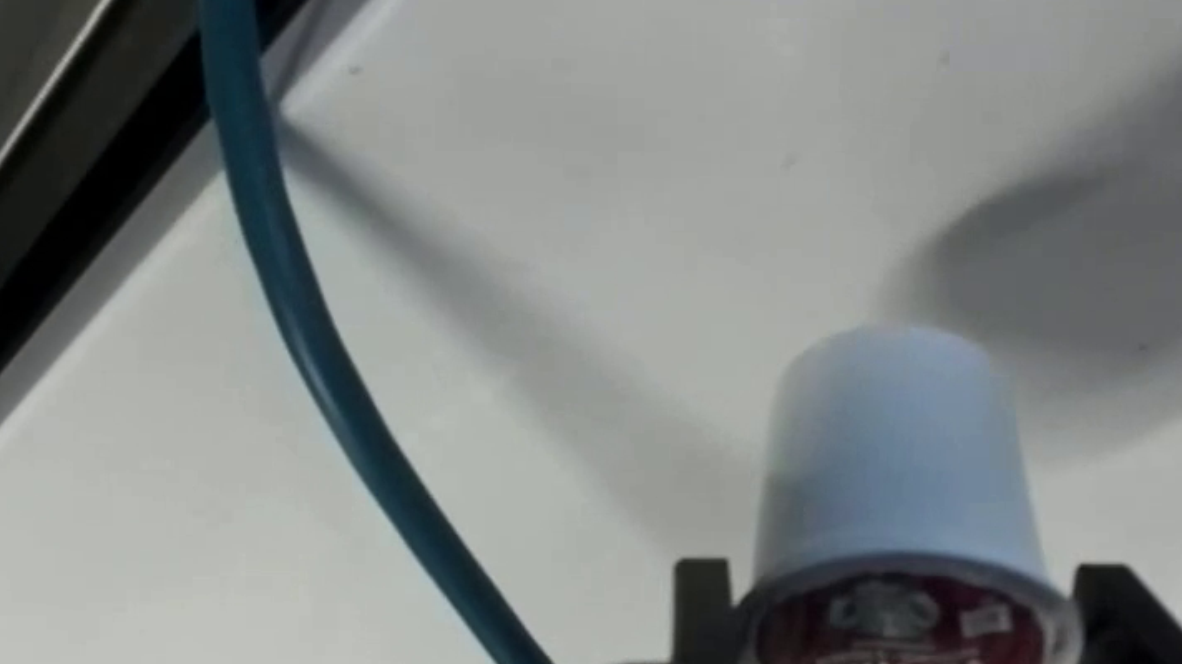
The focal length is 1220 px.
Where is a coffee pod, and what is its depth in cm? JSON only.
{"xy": [900, 458], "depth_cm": 16.4}
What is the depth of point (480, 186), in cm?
21.1
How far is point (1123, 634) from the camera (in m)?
0.148
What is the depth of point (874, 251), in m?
0.219
